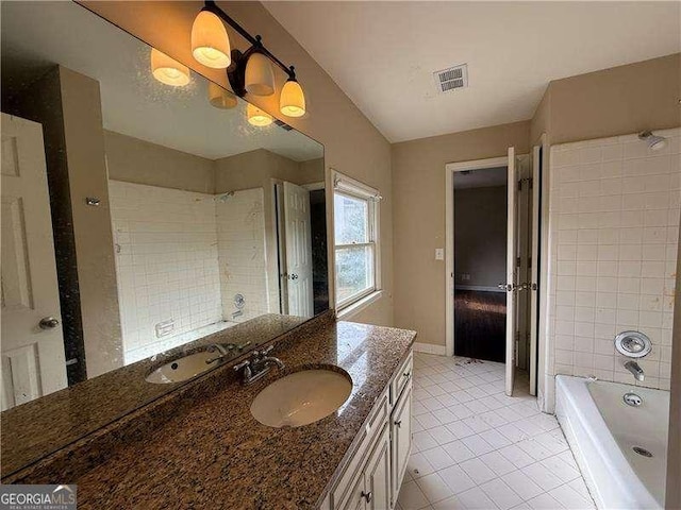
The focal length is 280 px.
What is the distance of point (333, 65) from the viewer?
1762mm

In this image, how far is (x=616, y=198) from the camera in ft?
6.06

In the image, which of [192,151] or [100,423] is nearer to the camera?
[100,423]

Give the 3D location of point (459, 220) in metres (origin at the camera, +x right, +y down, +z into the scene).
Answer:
(2.70, -0.79, 6.34)

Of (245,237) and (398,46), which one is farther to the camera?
(398,46)

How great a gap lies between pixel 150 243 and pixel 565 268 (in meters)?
2.50

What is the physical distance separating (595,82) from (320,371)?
2.55 meters

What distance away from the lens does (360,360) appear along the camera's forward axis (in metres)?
1.25

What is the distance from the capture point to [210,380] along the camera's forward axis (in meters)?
0.99

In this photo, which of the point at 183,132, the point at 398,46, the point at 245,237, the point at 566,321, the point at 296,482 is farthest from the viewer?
the point at 566,321

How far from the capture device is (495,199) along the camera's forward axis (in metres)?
5.97

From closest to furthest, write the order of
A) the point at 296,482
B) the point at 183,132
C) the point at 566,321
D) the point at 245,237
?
1. the point at 296,482
2. the point at 183,132
3. the point at 245,237
4. the point at 566,321

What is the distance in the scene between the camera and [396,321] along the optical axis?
3357 mm

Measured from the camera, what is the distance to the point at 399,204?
3.21 meters

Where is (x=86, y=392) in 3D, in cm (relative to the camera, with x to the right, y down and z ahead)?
(-66, 36, 72)

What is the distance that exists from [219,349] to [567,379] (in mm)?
2335

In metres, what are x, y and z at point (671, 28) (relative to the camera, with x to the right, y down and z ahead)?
(1.77, -1.22, 1.49)

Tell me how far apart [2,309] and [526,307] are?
3.37 m

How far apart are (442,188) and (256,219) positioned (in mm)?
2310

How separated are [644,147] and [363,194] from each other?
1.88 m

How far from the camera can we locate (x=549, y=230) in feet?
6.66

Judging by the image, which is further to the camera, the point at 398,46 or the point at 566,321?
the point at 566,321

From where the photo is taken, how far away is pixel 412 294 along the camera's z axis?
3252mm
